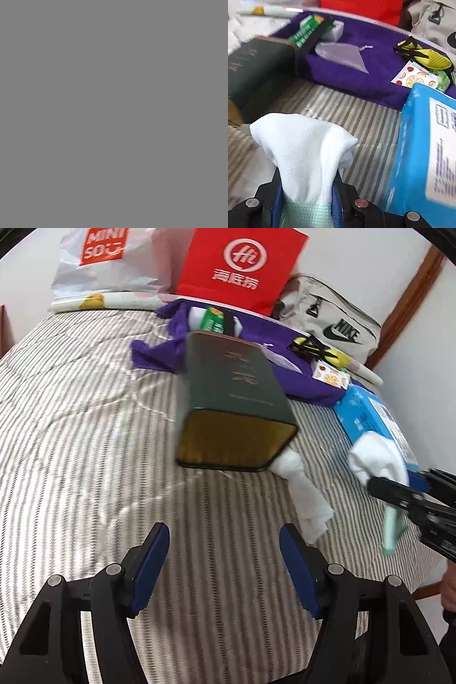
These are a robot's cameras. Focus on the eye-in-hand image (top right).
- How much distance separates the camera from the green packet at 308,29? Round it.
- ~30 cm
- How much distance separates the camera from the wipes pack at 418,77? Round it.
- ~25 cm
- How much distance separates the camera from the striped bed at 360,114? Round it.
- ~23 cm
